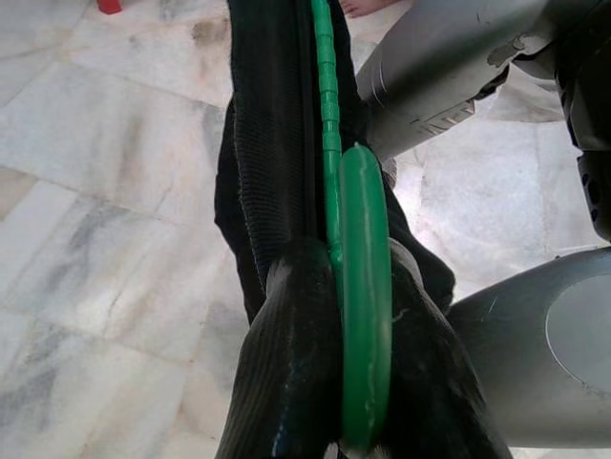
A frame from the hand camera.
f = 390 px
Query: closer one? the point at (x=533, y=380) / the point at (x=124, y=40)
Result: point at (x=533, y=380)
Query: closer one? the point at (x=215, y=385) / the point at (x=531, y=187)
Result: point at (x=215, y=385)
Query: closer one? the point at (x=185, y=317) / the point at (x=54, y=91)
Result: point at (x=185, y=317)
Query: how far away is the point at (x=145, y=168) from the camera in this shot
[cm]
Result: 92.2
